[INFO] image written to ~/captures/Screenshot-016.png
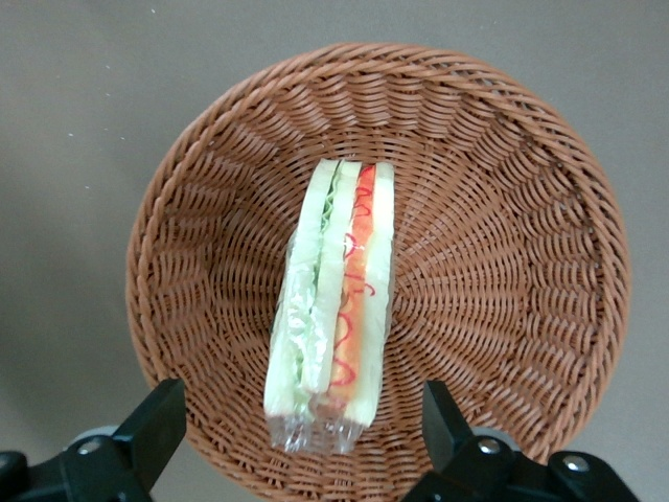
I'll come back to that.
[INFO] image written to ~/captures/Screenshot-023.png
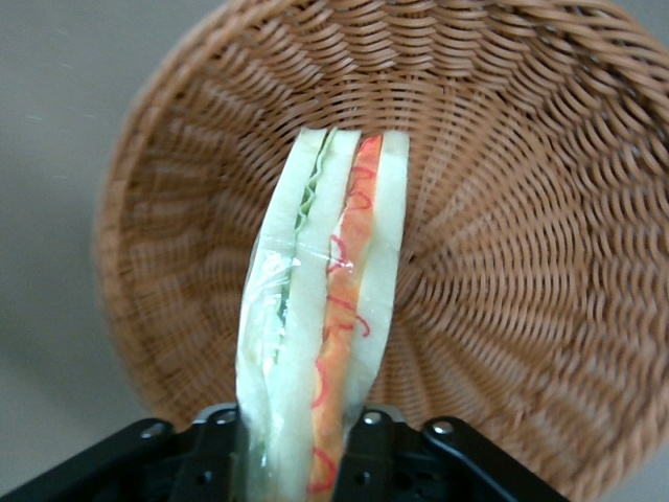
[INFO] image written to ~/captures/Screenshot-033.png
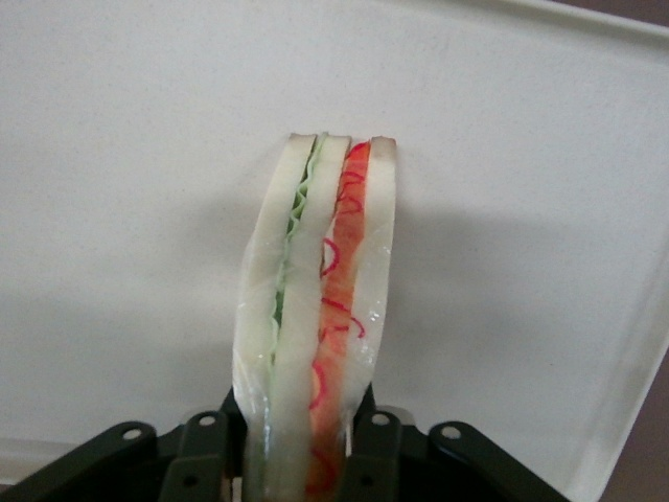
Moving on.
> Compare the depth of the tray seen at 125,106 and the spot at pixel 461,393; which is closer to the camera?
The tray seen at 125,106
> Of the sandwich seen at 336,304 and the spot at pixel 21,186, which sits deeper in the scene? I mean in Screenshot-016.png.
The spot at pixel 21,186
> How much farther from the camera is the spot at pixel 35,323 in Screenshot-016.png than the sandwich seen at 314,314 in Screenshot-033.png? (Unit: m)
0.177 m
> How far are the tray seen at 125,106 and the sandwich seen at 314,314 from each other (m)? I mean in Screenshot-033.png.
0.123 m
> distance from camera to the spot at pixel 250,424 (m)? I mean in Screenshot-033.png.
0.121 m
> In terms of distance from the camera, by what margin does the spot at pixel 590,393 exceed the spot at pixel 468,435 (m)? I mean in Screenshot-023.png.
0.105 m
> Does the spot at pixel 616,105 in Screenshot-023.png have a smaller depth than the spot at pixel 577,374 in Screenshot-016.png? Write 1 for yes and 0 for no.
1
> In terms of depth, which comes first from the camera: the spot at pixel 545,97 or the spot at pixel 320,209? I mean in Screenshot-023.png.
The spot at pixel 320,209
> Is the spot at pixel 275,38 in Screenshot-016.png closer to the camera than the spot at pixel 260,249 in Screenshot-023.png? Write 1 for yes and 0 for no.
0
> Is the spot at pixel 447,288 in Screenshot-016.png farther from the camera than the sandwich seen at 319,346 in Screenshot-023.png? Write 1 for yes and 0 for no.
1
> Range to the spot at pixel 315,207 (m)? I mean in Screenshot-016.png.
0.220 m
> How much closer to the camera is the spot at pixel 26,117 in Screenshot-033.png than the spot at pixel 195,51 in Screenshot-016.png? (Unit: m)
0.095 m
